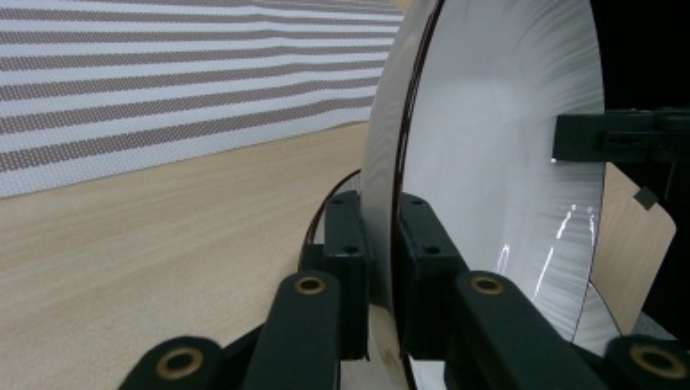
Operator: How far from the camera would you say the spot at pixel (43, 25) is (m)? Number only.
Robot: 0.233
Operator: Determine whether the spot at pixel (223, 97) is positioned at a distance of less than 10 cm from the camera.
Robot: No.
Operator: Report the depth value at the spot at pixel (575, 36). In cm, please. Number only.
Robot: 17.8
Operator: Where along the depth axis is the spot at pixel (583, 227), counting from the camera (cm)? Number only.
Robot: 19.6
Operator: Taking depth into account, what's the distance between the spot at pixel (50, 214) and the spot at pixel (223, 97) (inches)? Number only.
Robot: 5.0
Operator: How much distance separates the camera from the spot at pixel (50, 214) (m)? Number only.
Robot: 0.167
